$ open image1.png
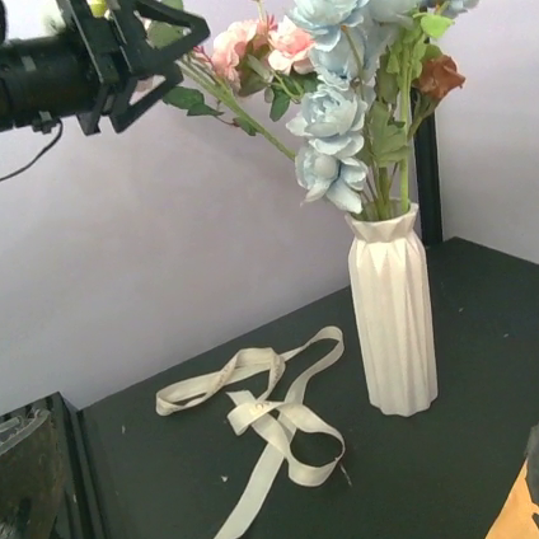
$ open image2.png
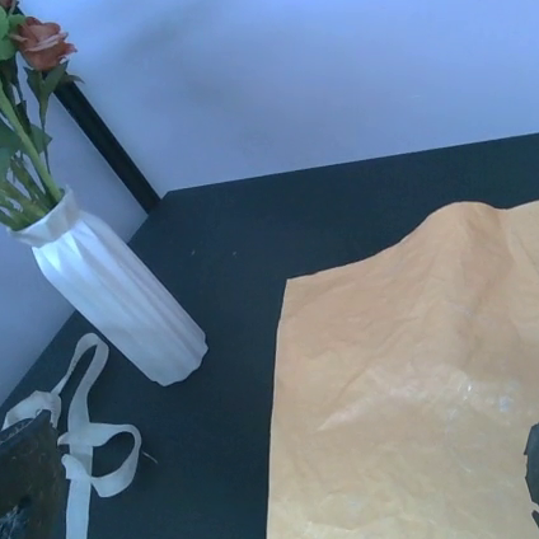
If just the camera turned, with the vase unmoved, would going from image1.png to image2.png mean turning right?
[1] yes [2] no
1
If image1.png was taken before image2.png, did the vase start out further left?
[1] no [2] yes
1
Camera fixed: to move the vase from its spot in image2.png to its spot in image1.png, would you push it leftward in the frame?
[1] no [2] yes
1
